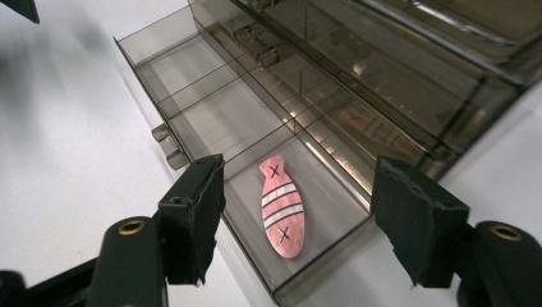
Q1. For a two-finger grasp, how wide is the small pink fish-shaped clip seen at [283, 214], in m? Answer in JSON.
A1. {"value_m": 0.022}

Q2. How long would the small pink fish-shaped clip seen at [283, 214] be if I held it up to a ruler, in m? Answer in JSON.
A2. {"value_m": 0.058}

Q3. Depth of the small pink fish-shaped clip seen at [283, 214] from the viewer, in m? Answer in JSON.
A3. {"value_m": 0.155}

